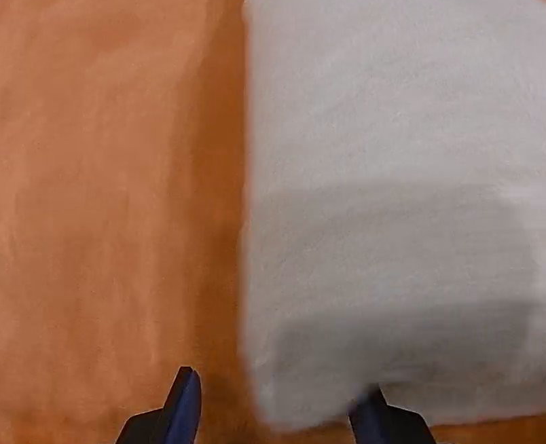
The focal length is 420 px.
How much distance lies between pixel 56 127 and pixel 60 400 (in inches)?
4.93

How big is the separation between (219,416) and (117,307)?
52 mm

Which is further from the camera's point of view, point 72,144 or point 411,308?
point 72,144

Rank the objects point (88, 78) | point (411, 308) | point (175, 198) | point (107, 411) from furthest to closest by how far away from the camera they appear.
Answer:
point (88, 78) → point (175, 198) → point (107, 411) → point (411, 308)

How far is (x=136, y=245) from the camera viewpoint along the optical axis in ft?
0.500

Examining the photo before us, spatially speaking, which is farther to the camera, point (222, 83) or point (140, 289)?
point (222, 83)

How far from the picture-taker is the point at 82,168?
0.551 ft

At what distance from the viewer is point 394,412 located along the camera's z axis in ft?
0.286

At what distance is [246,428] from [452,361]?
0.071 m

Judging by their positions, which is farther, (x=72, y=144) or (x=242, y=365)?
(x=72, y=144)

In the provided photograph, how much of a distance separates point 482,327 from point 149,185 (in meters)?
0.133

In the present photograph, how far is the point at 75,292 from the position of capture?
0.141 metres

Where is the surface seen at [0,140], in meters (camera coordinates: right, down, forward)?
(-0.133, -0.044, 0.174)

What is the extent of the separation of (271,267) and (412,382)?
4.5 centimetres

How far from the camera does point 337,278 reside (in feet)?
0.303

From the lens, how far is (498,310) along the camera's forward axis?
3.29 inches

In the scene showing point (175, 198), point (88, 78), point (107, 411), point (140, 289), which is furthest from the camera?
point (88, 78)

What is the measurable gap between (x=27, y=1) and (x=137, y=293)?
25.2 cm

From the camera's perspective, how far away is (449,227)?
0.092 metres

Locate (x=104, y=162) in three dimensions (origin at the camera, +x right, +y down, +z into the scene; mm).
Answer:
(-72, -27, 170)

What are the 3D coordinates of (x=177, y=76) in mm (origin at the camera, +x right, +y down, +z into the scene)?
(-47, -74, 200)

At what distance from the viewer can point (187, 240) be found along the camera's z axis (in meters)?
0.155

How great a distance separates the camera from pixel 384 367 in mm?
91
